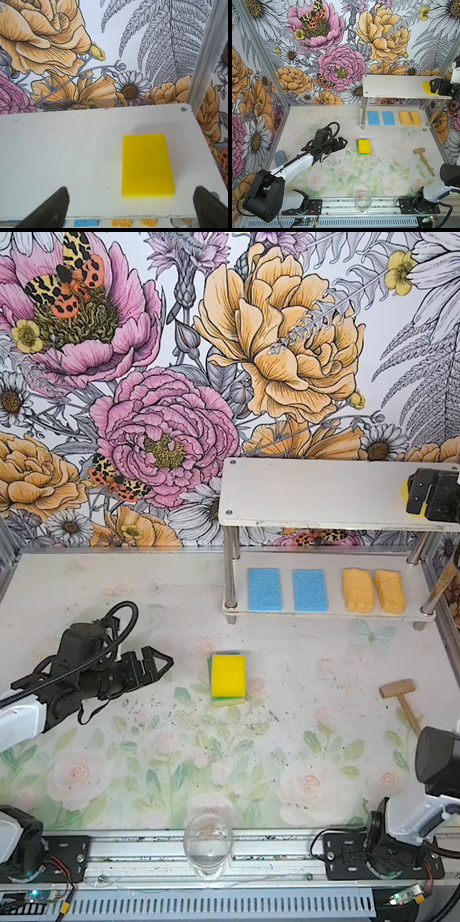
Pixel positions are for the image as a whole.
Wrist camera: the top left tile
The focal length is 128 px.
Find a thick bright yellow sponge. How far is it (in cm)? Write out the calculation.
Pixel: (146, 165)
Edge pixels: (122, 166), (170, 165)
Span in the image = √((170 - 122)² + (166 - 165)²) = 48 px
Actual span ≈ 6.8 cm
Distance = focal length · actual span / span in the image = 128 · 6.8 / 48 = 18.1 cm
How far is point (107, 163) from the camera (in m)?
0.217
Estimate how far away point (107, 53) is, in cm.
33.5
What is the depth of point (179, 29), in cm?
30.4
